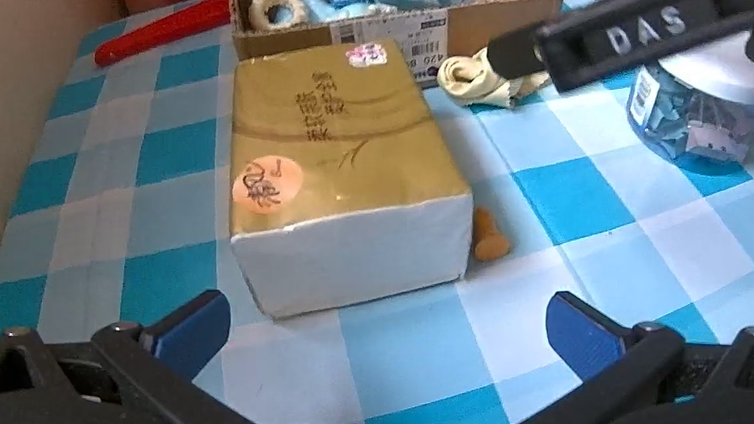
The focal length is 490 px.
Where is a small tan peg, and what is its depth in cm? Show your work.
Pixel: (490, 241)
Edge pixels: (491, 212), (491, 261)
Apparent size = 261 - 212 = 49 px
Real size ~ 2.3 cm
Depth = focal length * real size / apparent size = 490 * 2.3 / 49 = 23.0 cm
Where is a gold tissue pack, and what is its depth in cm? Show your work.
Pixel: (328, 158)
Edge pixels: (231, 195), (451, 153)
Apparent size = sqrt((451 - 231)**2 + (195 - 153)**2) = 224 px
Real size ~ 9.0 cm
Depth = focal length * real size / apparent size = 490 * 9.0 / 224 = 19.7 cm
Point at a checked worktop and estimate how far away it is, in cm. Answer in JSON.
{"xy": [625, 211], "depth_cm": 24.8}
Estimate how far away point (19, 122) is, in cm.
30.4
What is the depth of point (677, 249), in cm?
22.7
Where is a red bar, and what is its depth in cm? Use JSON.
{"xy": [163, 33], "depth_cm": 41.0}
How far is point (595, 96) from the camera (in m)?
0.326
